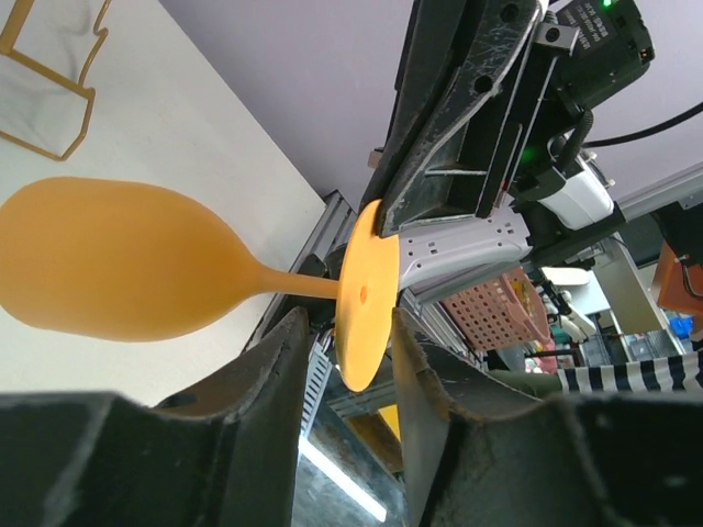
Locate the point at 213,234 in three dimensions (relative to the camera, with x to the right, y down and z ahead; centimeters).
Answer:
(-5.8, -1.2, 17.6)

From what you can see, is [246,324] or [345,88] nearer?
[246,324]

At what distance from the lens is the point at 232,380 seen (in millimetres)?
85

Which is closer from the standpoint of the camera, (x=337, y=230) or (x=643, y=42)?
(x=643, y=42)

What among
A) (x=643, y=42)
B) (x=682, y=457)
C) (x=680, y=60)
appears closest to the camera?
(x=682, y=457)

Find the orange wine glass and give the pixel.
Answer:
(111, 258)

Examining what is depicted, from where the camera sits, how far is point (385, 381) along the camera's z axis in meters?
0.675

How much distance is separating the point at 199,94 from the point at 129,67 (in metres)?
0.110

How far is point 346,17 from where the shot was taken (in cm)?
67.9

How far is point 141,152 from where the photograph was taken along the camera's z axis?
0.510 m

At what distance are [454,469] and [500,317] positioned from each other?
980mm

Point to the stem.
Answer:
(298, 288)

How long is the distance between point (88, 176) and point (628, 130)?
30.44 inches

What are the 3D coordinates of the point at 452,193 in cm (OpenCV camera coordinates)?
(5.0, -3.6, 21.9)

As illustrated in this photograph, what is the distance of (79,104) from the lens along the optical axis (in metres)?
0.468

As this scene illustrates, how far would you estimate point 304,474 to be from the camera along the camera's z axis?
0.505 meters

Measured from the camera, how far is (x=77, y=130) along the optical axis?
1.486 ft

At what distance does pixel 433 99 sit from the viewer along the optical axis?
18.4cm

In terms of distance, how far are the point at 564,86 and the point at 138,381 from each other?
42.0 cm
